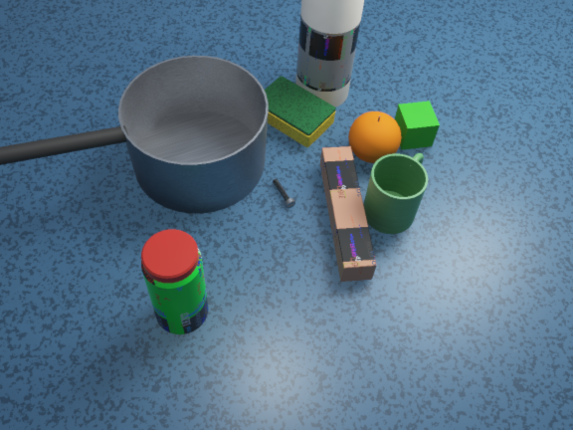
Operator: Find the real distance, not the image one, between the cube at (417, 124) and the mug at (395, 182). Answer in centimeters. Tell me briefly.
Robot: Approximately 10.0 cm.
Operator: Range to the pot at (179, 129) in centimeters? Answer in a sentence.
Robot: Its depth is about 95.8 cm.
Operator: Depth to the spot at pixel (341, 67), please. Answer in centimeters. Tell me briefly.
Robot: Approximately 93.1 cm.
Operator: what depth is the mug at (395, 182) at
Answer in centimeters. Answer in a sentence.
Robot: The camera is 89.2 cm from the mug at (395, 182).
